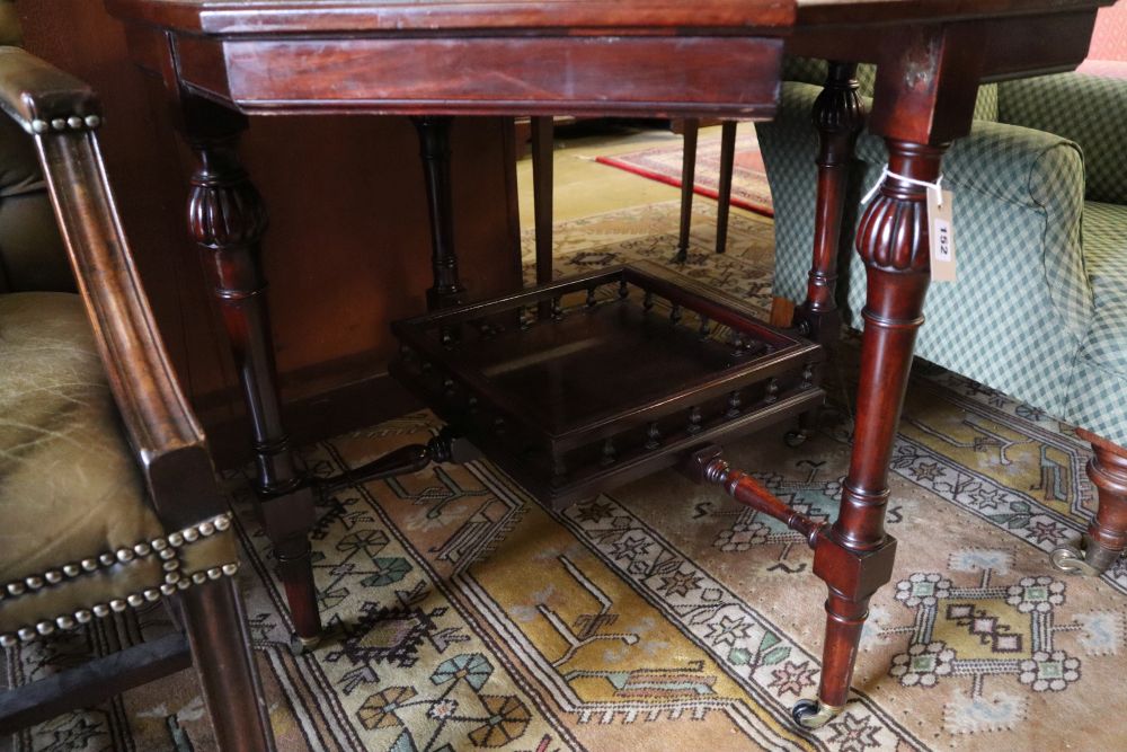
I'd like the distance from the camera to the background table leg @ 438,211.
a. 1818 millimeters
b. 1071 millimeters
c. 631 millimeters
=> a
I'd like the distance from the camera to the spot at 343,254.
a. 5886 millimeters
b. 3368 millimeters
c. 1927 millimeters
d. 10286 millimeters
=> c
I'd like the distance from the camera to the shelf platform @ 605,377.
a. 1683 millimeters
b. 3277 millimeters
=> a
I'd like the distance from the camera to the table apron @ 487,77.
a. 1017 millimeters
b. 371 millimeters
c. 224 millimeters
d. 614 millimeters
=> a
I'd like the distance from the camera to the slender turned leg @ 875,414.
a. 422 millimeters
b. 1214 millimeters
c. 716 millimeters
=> b
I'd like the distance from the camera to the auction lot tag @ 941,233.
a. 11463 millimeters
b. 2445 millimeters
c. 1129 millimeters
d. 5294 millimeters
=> c
